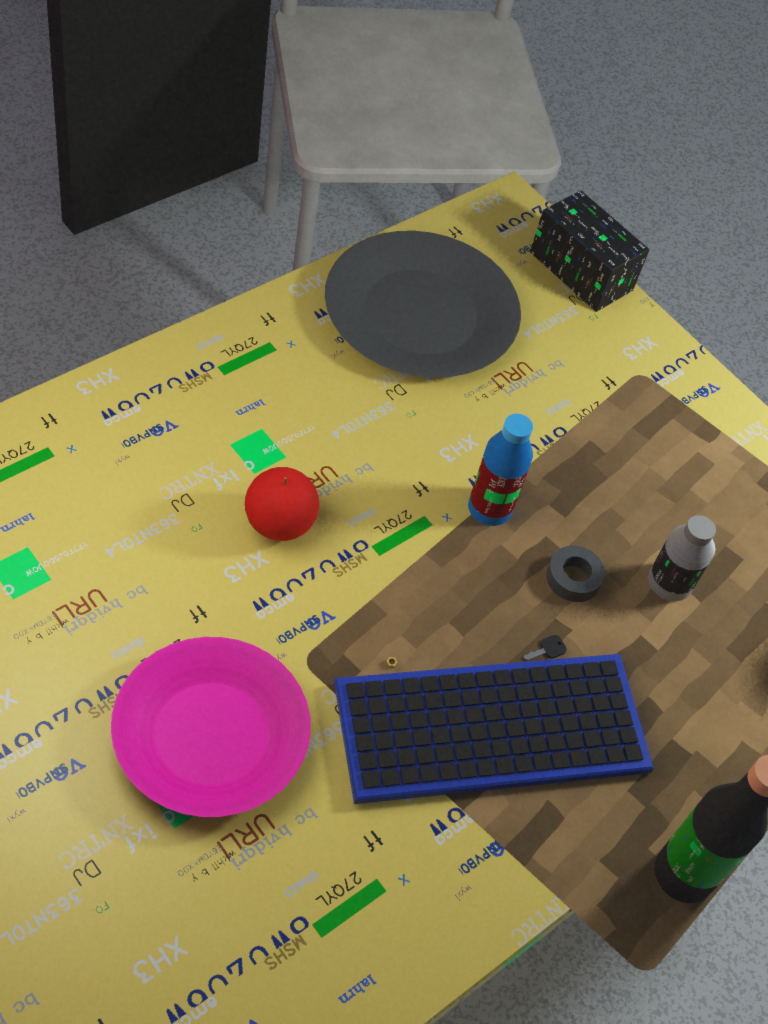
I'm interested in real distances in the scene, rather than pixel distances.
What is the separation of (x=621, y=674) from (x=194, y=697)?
0.435 meters

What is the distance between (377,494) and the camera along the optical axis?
1537mm

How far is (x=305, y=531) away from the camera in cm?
145.7

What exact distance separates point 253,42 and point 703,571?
61.19 inches

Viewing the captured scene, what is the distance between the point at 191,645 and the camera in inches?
54.03

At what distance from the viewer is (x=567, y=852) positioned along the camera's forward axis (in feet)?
4.350

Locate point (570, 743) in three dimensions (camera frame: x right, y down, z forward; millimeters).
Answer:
(184, 229, 1374)

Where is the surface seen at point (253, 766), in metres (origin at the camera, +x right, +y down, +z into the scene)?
(-0.125, 0.243, 1.328)

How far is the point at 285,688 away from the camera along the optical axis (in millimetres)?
1363

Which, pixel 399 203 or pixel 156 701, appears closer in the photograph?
pixel 156 701

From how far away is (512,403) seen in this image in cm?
163.9

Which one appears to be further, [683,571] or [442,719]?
[683,571]

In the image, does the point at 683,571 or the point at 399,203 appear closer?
the point at 683,571

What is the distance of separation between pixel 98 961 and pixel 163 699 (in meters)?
0.256

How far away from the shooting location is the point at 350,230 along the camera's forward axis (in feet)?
9.051

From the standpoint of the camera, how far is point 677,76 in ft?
10.474

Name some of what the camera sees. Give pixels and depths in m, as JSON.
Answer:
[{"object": "plate", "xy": [210, 726], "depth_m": 1.346}]

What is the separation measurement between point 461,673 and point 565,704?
10.9 centimetres
